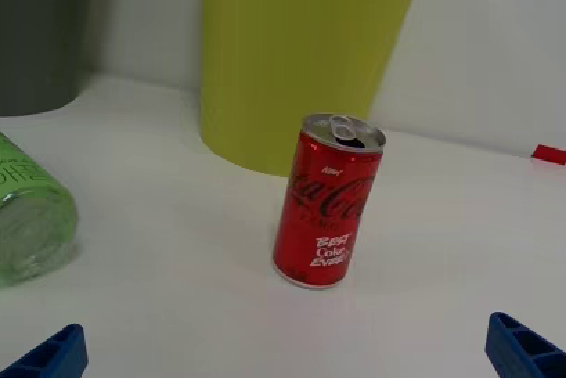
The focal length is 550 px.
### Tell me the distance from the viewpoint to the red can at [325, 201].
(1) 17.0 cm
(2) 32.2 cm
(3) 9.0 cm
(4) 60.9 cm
(2)

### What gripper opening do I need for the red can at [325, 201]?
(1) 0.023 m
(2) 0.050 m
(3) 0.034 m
(2)

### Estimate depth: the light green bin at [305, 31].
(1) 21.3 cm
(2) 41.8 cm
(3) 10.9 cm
(2)

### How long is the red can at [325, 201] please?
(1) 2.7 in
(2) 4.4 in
(2)

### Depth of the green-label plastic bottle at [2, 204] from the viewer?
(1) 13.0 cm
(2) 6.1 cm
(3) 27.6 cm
(3)

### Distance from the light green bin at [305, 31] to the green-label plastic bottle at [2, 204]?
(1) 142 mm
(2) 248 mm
(2)

